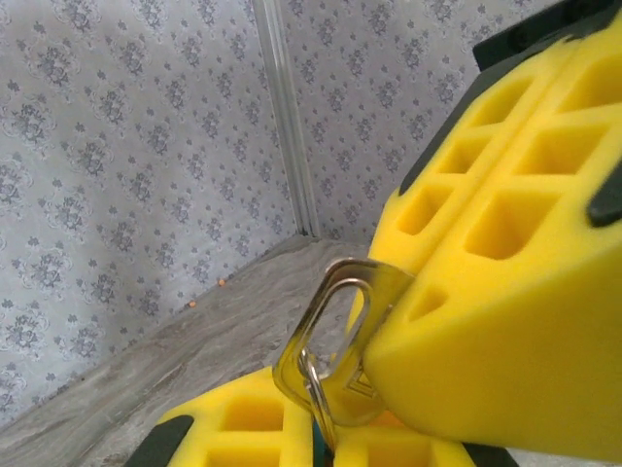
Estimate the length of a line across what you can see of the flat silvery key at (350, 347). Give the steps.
Physical size ≈ 2.8 cm
Edge pixels: (315, 414), (395, 266)
Size in pixels = √((395 - 315)² + (414 - 266)²) = 168 px
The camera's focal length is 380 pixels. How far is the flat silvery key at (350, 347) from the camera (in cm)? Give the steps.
Depth = focal length × physical size / size in pixels = 380 × 2.8 / 168 = 6.3 cm
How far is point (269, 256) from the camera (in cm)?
84.4
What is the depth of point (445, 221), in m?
0.062
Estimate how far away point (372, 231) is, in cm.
88.8
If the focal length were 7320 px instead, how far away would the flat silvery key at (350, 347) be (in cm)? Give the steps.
Depth = focal length × physical size / size in pixels = 7320 × 2.8 / 168 = 122.0 cm
